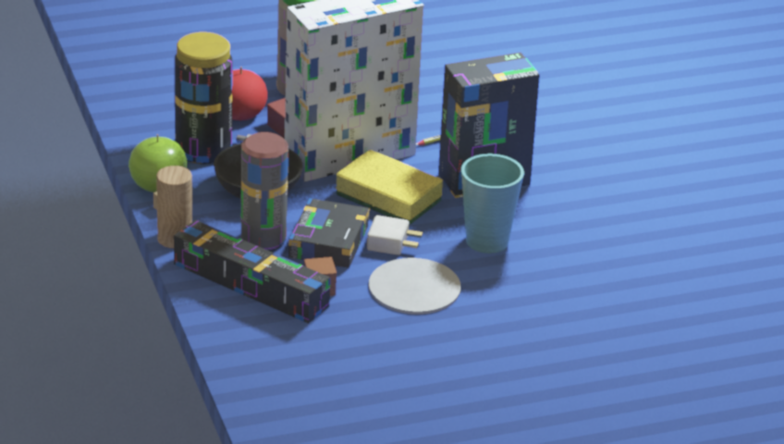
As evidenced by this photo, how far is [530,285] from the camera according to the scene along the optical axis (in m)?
2.944

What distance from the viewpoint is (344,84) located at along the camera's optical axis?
305.3cm

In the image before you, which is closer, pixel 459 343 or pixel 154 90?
pixel 459 343

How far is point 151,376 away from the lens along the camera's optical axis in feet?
12.936

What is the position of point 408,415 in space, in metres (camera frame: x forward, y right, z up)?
(2.735, 0.017, -0.206)

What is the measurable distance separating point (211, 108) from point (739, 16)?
0.813 metres

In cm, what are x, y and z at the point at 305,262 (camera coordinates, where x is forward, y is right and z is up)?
(290.9, -9.8, -4.5)

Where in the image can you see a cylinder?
[173,203]

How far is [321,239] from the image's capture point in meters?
2.957

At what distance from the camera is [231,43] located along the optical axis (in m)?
3.374

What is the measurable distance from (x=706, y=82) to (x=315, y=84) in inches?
23.02

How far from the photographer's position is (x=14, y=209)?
4.308 meters

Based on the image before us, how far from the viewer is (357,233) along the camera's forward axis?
2.970m

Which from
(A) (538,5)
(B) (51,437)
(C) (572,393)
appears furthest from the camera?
(B) (51,437)

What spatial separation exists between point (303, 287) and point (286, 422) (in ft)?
0.634

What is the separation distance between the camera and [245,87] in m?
3.177

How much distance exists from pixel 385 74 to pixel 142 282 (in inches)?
46.30

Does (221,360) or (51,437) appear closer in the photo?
(221,360)
